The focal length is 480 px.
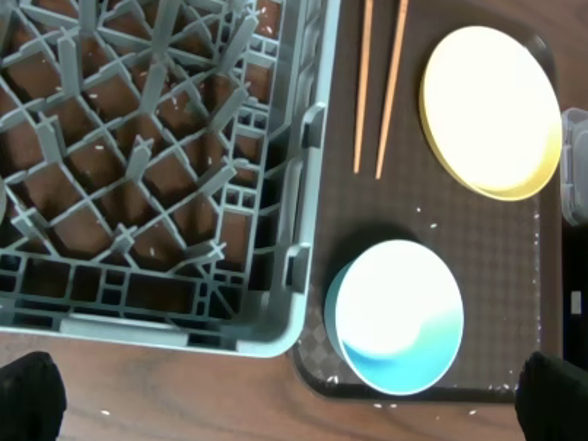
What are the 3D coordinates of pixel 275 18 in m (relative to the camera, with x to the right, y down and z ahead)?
(-0.017, -0.178, 0.412)

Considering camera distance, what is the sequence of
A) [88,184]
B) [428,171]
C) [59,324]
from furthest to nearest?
[428,171] → [88,184] → [59,324]

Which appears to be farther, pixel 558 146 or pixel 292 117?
pixel 558 146

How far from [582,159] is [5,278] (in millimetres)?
574

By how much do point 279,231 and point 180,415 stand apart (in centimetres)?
15.7

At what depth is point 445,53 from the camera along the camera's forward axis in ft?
1.561

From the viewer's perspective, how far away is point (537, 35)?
0.543 meters

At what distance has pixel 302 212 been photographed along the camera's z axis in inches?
11.91

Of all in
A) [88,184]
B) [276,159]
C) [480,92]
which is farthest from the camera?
[480,92]

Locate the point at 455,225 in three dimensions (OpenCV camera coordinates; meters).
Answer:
(0.158, 0.005, 0.468)

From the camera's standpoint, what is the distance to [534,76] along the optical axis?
518mm

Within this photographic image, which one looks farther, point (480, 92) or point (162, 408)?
point (480, 92)

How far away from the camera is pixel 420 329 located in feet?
1.379

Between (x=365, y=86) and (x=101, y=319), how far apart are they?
1.008ft

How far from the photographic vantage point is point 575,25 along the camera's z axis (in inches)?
23.09

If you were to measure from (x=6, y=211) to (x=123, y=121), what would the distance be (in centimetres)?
10.0

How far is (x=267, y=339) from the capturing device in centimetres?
28.7

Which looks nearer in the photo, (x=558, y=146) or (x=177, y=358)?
(x=177, y=358)

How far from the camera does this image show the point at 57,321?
0.248 meters

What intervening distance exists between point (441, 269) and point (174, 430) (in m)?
0.244

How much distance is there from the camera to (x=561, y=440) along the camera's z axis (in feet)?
0.272

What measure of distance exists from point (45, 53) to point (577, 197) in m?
0.543

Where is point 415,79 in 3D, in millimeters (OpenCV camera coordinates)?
(120, -140, 470)
